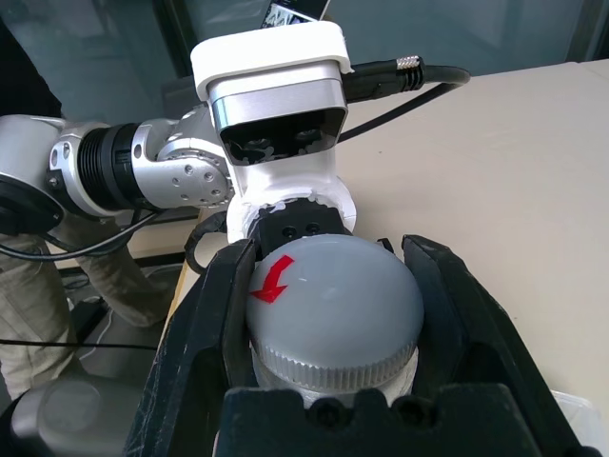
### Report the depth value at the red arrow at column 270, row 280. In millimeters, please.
112 millimeters

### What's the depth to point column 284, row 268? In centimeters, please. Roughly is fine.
11 centimeters

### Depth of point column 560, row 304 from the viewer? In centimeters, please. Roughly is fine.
29 centimeters

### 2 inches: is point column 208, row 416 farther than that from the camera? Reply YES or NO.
YES

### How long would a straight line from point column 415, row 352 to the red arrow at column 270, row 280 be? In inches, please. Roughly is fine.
2 inches

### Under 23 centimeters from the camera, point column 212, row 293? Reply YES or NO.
YES

